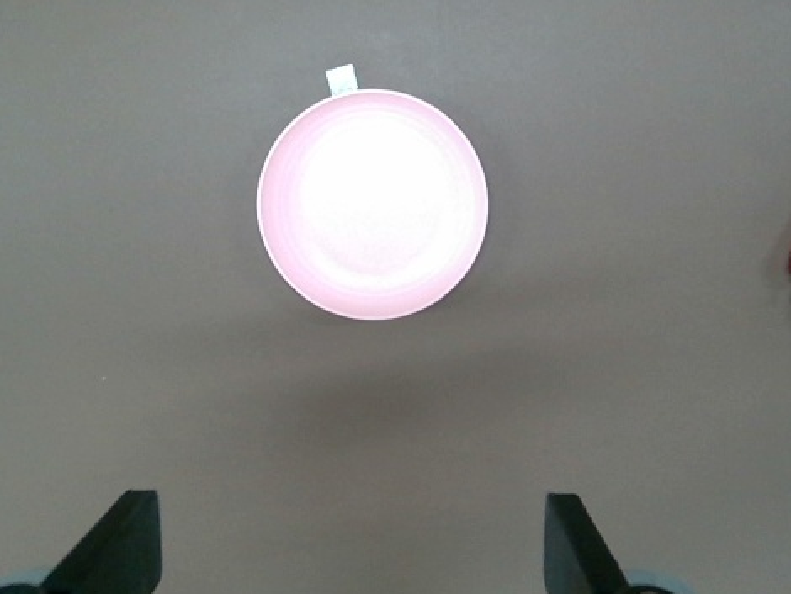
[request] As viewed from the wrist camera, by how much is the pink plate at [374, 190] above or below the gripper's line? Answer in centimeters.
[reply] Up 8.8 centimeters
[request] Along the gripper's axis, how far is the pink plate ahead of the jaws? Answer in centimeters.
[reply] 42.4 centimeters
